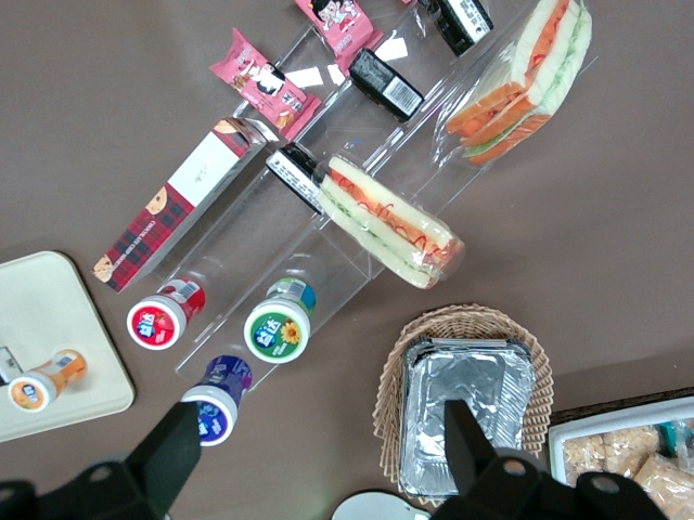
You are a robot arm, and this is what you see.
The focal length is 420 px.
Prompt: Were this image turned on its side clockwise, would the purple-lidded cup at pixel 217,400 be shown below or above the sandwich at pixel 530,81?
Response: Above.

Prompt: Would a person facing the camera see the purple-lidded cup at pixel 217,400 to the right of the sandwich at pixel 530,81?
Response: Yes.

